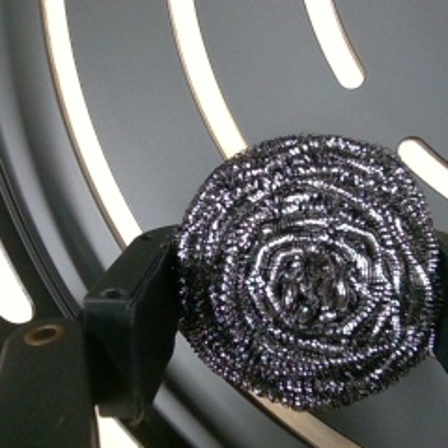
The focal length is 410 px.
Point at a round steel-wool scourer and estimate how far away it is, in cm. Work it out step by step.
Location: (308, 247)
Edges: (300, 136), (317, 408)
Apparent size = sqrt((317 - 300)^2 + (408 - 136)^2) = 273 px
Physical size ≈ 4.7 cm
Depth = focal length * physical size / apparent size = 410 * 4.7 / 273 = 7.1 cm
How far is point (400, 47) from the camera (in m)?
0.12
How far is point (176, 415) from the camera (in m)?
0.12
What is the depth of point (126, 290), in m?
0.07
